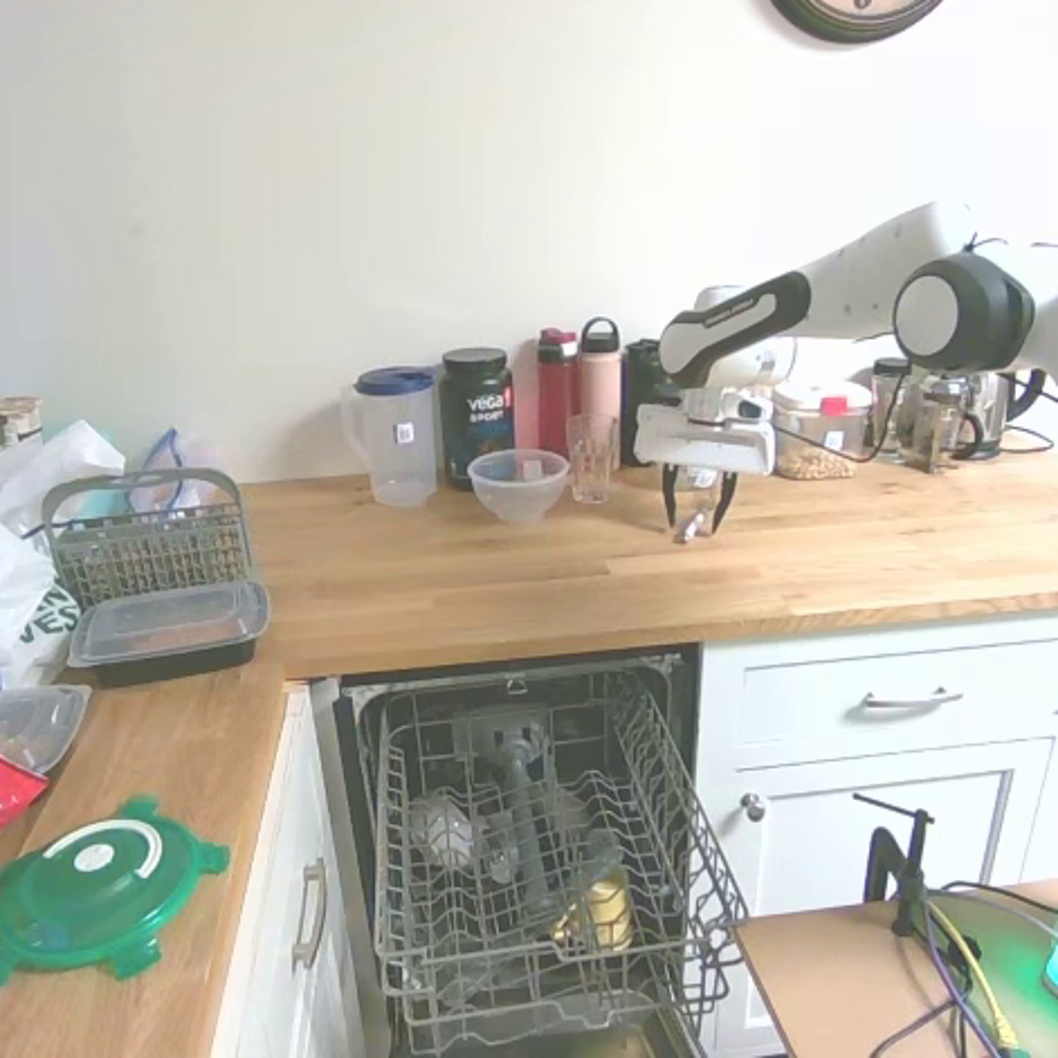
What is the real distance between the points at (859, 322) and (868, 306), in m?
0.024
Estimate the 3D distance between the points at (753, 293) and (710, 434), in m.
0.295
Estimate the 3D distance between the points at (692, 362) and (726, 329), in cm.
6.6
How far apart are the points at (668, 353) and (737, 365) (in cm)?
8.7
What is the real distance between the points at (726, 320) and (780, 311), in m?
0.081
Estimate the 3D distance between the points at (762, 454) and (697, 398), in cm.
12.2
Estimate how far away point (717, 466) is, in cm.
128.4
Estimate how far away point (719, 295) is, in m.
1.207
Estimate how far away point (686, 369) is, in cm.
111.9
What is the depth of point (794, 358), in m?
1.147
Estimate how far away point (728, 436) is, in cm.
127.0
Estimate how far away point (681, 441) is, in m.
1.294
